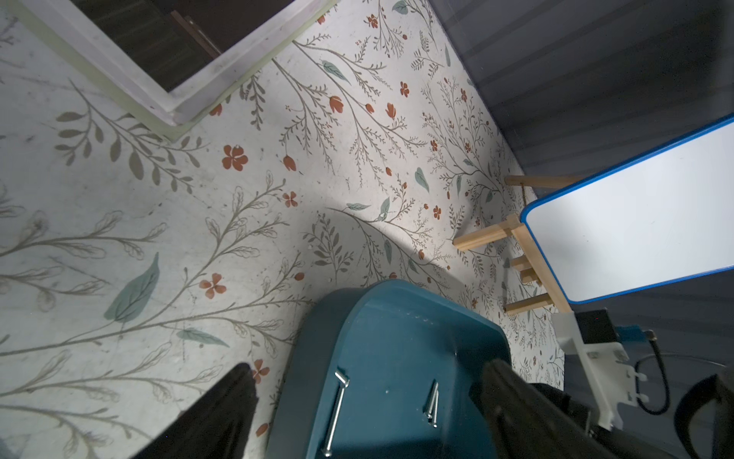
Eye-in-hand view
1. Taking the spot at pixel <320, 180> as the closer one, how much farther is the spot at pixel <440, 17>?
about 7.1 inches
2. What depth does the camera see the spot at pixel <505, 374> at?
about 3.3 inches
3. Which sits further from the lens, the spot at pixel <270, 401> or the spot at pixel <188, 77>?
the spot at pixel <270, 401>
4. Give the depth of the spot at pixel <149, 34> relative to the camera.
about 4.5 inches
